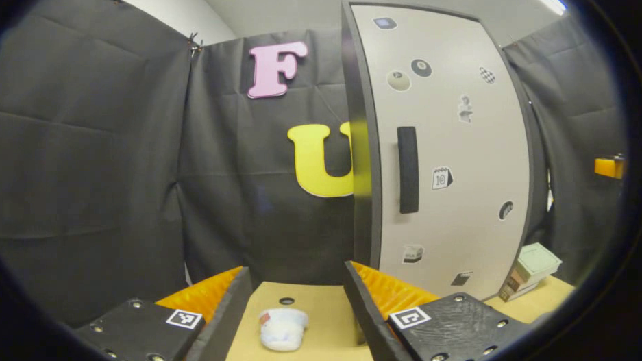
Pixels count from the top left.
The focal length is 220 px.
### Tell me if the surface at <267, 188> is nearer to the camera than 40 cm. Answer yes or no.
No

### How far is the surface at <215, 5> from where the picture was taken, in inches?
54.6

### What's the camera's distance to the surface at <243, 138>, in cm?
86.7

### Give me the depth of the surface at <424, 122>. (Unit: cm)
32.7

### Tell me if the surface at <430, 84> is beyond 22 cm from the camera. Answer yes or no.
Yes

